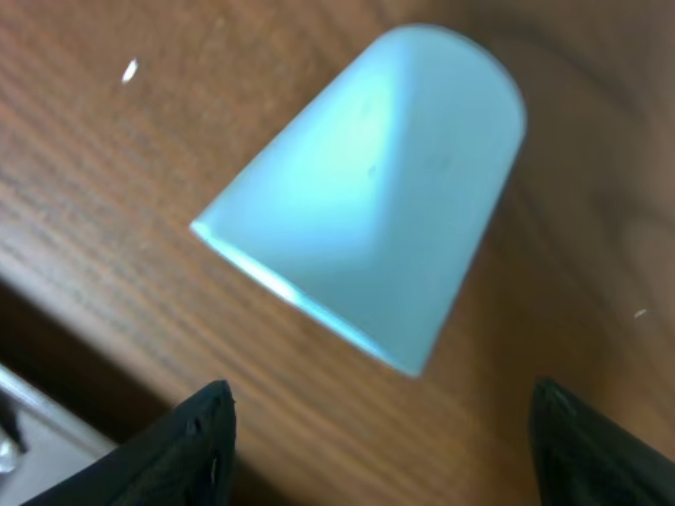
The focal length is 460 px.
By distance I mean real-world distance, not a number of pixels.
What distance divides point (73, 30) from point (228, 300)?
0.098 metres

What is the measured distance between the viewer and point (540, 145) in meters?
0.198

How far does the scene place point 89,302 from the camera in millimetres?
157

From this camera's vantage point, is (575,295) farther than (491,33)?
Yes

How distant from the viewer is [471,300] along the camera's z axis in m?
0.198

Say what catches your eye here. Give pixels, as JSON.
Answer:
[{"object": "pale blue-white cup", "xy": [363, 211]}]

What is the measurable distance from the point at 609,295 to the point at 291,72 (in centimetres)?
18.6

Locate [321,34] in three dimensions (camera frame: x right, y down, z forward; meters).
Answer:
(-0.006, -0.080, 0.166)

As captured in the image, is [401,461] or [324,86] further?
[401,461]

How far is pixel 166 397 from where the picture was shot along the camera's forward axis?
16.7 centimetres

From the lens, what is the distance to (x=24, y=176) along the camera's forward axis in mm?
147

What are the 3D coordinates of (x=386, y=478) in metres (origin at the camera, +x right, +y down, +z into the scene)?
(0.021, 0.098, 0.197)

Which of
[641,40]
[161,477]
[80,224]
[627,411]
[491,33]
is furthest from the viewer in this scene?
[627,411]

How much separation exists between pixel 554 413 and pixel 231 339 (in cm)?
12.1

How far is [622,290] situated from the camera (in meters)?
0.223

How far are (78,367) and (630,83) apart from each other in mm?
262

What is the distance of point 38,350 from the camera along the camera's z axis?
154 mm

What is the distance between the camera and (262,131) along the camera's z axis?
165mm
